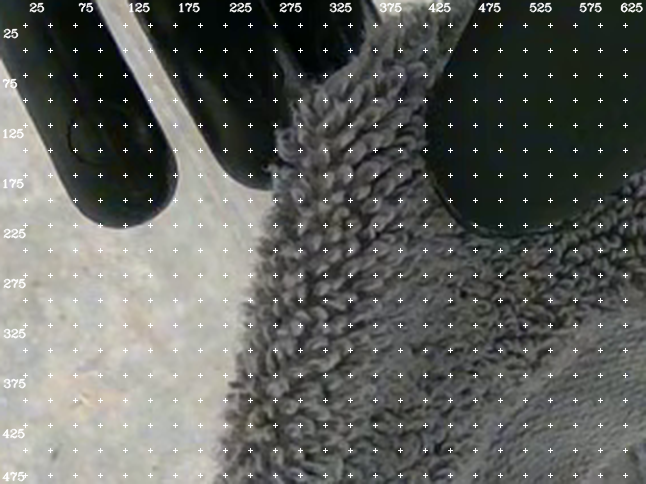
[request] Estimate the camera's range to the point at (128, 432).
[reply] That's 0.67 m.
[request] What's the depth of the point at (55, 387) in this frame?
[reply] Looks like 0.65 m.
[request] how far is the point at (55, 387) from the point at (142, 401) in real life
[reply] ~0.06 m
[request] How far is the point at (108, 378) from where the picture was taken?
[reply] Maybe 0.66 m.
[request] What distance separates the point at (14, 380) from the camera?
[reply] I'd say 0.64 m.
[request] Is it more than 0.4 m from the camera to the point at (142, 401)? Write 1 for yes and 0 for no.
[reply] 1
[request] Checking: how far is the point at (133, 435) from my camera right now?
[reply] The depth is 0.67 m.
